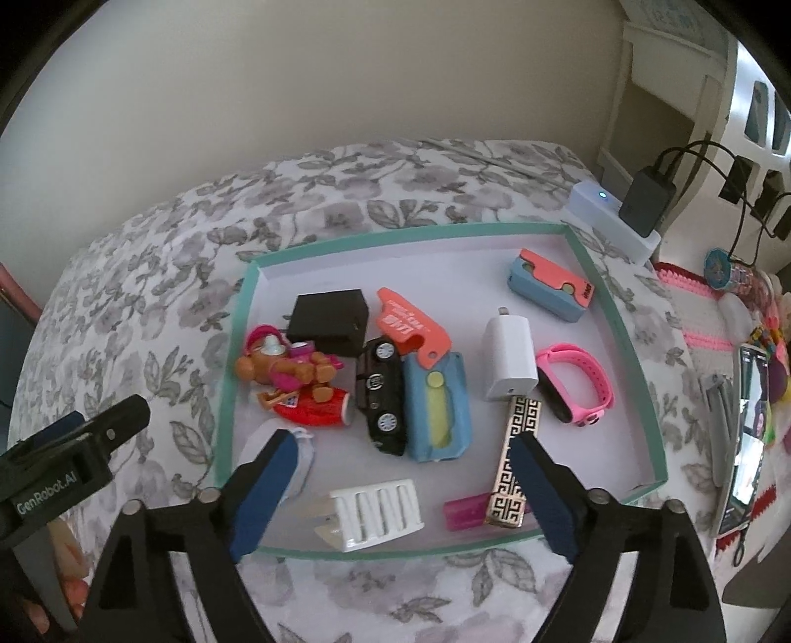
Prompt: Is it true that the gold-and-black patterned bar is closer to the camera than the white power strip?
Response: Yes

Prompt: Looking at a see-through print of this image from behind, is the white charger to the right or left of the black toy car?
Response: Left

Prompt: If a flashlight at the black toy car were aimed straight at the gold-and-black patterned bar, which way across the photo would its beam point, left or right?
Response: Right

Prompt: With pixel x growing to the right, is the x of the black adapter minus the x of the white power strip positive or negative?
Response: Negative

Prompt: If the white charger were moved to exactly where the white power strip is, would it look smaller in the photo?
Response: Yes

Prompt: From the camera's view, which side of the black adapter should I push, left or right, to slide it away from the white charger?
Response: Right

